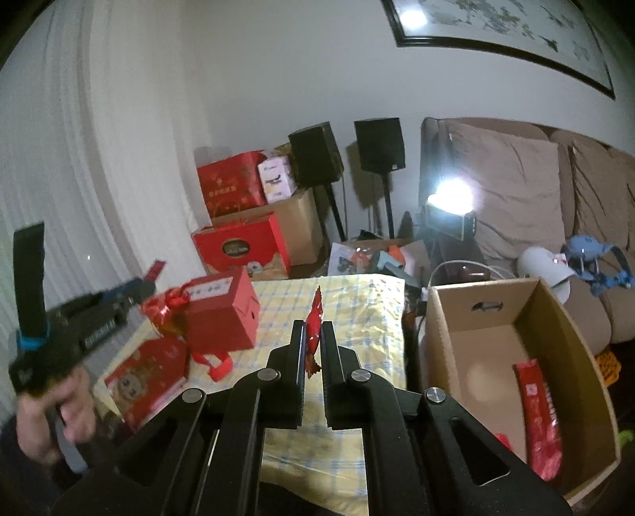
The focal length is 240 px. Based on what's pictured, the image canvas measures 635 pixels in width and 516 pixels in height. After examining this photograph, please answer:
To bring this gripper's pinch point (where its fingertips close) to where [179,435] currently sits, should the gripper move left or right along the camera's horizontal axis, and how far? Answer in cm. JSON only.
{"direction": "left", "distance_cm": 3.6}

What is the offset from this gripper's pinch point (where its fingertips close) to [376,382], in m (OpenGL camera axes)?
(0.020, -0.002, 0.058)

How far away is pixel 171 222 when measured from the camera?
2.274 ft

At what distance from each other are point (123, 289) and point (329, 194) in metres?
0.884

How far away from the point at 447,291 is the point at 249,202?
71.9 centimetres

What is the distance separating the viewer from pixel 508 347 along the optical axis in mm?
317

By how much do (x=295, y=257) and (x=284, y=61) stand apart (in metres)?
0.951

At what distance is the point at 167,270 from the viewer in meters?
0.664

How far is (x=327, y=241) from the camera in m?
1.170

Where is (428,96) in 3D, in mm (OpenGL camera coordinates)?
(527, 752, -820)

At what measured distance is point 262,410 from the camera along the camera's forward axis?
2.53 inches

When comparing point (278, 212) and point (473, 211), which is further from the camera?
point (278, 212)

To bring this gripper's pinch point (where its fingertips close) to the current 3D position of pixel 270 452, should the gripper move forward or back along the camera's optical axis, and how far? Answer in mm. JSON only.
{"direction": "forward", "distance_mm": 88}

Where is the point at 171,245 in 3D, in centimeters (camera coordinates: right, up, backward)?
(-45.1, 5.8, -69.8)

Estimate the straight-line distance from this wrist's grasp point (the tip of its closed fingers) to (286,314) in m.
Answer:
0.325

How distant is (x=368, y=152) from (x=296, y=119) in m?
0.410

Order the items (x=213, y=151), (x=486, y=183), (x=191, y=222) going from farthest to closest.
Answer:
1. (x=213, y=151)
2. (x=191, y=222)
3. (x=486, y=183)

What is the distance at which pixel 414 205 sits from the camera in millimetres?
1107

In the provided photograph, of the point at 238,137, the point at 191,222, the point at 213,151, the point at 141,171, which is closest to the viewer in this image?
the point at 141,171

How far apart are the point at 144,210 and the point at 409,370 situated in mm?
780

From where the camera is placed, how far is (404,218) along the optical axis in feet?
3.663

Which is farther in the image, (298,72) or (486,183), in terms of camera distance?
(298,72)

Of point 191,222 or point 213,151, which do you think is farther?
point 213,151

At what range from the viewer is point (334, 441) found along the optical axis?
218 millimetres

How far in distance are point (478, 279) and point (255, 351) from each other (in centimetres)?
46.0

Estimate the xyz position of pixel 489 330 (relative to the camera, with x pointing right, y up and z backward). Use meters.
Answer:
(0.345, -0.130, -0.370)

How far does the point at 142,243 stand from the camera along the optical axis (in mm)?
566
